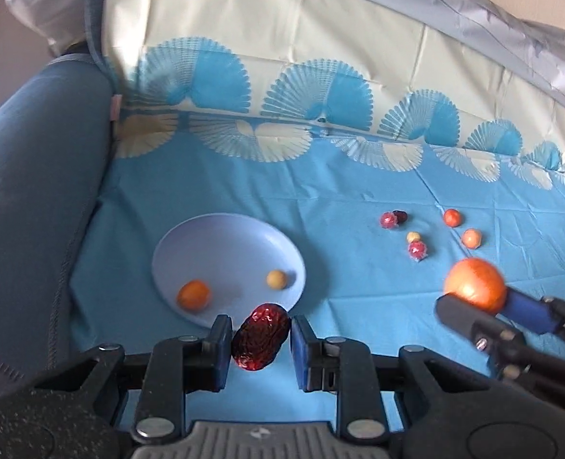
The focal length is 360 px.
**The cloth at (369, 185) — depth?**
Looks like 71.5 centimeters.

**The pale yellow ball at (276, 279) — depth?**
Looks like 46.4 centimeters.

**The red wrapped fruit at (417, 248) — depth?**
Looks like 56.9 centimeters.

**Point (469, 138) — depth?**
Looks like 93.1 centimeters.

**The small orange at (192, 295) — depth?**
Looks like 40.9 centimeters.

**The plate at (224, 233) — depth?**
Looks like 52.1 centimeters.

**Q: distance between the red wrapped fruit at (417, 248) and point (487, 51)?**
Roughly 65.3 centimeters in a straight line.

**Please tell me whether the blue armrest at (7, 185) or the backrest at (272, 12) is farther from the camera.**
I'd go with the backrest.

